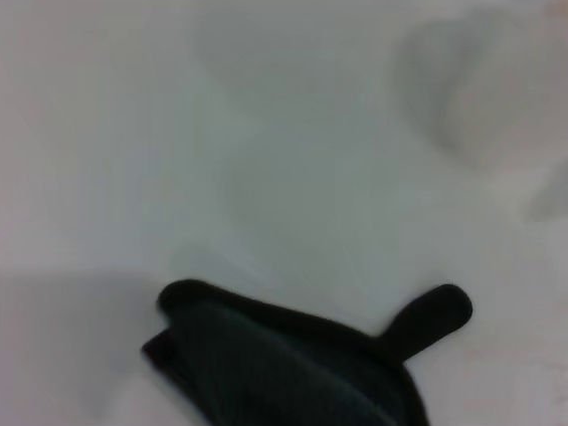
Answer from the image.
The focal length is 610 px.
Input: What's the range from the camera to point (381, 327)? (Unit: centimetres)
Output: I'd say 23.0 cm.
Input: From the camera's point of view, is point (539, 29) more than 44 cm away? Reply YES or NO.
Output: NO
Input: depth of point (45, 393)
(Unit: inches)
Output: Its depth is about 7.4 in.
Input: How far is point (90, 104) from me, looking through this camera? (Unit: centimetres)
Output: Looks like 22.6 cm.
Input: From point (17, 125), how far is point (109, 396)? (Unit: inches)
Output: Straight line: 3.9 in.
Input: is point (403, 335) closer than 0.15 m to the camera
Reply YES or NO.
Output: NO
